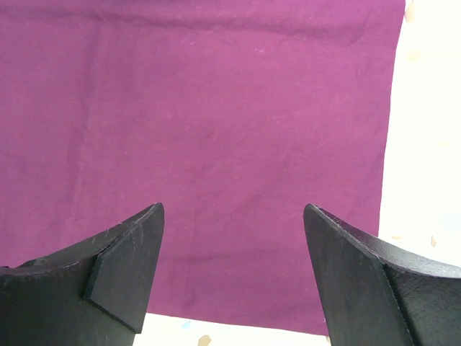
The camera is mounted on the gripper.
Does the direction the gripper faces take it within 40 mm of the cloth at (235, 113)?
No
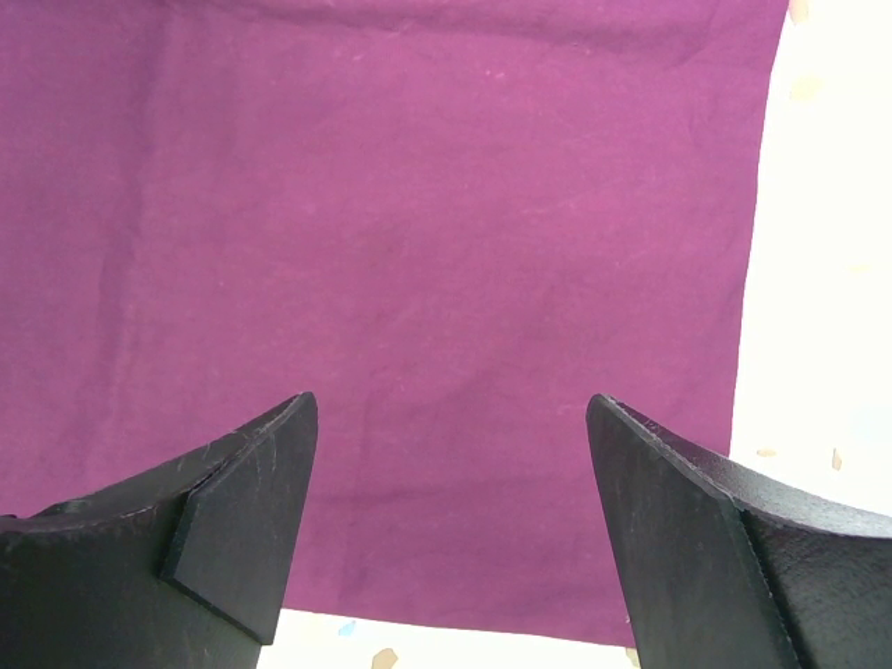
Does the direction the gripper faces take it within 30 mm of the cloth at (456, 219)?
No
